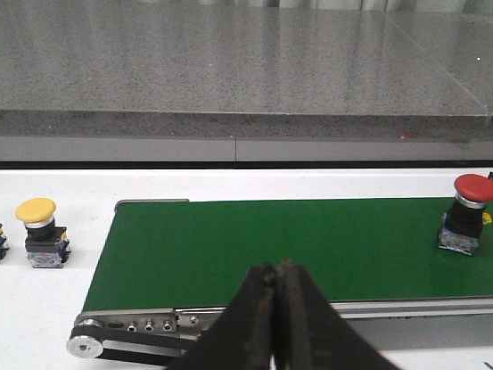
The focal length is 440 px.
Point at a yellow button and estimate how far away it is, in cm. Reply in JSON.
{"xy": [36, 209], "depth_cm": 46.0}
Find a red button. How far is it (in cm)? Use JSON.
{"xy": [475, 187], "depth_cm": 41.9}
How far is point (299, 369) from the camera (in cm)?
6.8
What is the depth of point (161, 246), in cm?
42.9
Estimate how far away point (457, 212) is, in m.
0.430
